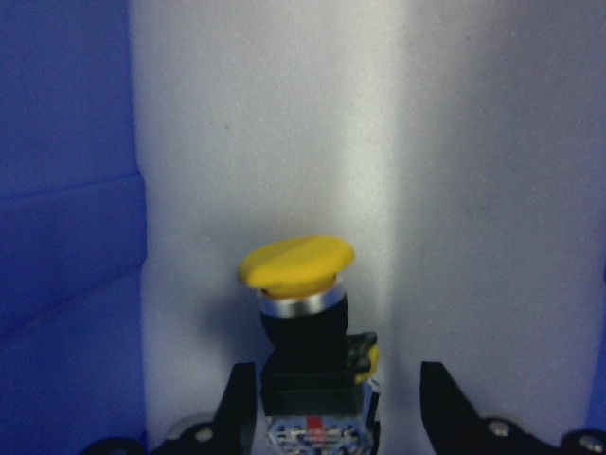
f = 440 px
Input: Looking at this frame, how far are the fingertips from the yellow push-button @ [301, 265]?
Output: 2.0 in from the fingertips.
